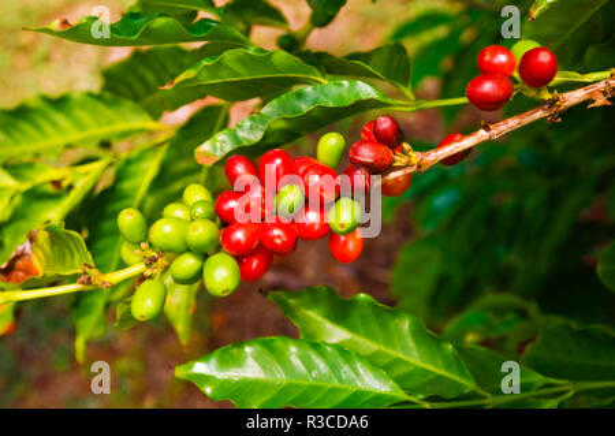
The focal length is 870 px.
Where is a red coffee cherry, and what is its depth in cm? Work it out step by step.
Pixel: (489, 90)
Endpoints: (466, 94), (511, 88)
Span in the image = √((511 − 466)² + (94 − 88)²) = 45 px
Physical span ≈ 1.6 cm
Depth = focal length × physical span / span in the image = 870 × 1.6 / 45 = 30.9 cm
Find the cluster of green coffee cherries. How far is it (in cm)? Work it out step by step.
Pixel: (176, 250)
Endpoints: (130, 304), (215, 213)
Span in the image = √((215 − 130)² + (304 − 213)²) = 125 px
Physical span ≈ 4.4 cm
Depth = focal length × physical span / span in the image = 870 × 4.4 / 125 = 30.6 cm
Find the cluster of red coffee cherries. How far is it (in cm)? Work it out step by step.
Pixel: (507, 67)
Endpoints: (466, 93), (552, 52)
Span in the image = √((552 − 466)² + (93 − 52)²) = 95 px
Physical span ≈ 3.3 cm
Depth = focal length × physical span / span in the image = 870 × 3.3 / 95 = 30.2 cm
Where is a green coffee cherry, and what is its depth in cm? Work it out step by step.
Pixel: (220, 274)
Endpoints: (220, 295), (222, 252)
Span in the image = √((222 − 220)² + (295 − 252)²) = 43 px
Physical span ≈ 1.5 cm
Depth = focal length × physical span / span in the image = 870 × 1.5 / 43 = 30.3 cm
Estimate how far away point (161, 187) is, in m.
0.385
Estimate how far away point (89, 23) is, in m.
0.318
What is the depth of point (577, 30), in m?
0.348
